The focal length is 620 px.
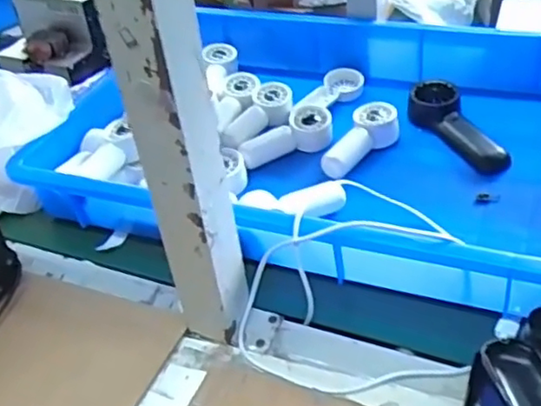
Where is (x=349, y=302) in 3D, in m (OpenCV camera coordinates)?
(0.070, 0.087, 0.555)

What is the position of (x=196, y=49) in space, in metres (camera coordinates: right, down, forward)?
(-0.045, -0.094, 0.379)

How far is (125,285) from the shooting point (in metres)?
0.594

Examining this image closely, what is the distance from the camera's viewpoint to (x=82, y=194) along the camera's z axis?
2.069 feet

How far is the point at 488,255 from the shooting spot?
469 mm

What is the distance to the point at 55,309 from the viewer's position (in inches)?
21.92

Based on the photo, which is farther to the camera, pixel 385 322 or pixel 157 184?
pixel 385 322

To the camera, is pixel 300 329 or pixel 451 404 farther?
pixel 300 329

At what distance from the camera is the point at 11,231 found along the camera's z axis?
25.97 inches

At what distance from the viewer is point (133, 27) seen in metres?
0.348

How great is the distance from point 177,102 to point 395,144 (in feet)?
1.219

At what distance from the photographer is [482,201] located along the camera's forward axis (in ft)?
2.014

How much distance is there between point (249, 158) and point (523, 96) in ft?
1.121

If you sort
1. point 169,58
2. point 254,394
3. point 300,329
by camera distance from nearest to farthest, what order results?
point 169,58
point 254,394
point 300,329

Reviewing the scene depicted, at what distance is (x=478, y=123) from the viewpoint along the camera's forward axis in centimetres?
69.2

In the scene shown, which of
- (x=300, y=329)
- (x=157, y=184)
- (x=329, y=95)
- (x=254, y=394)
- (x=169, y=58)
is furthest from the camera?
(x=329, y=95)

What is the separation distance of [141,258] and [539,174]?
42.1 cm

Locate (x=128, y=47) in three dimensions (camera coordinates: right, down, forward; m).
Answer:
(-0.082, -0.090, 0.358)

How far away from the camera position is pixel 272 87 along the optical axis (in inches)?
30.05

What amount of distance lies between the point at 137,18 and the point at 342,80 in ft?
1.568

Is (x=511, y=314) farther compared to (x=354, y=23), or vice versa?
(x=354, y=23)

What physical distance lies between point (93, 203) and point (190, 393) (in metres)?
0.240

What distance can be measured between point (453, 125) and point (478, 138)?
3.3 cm
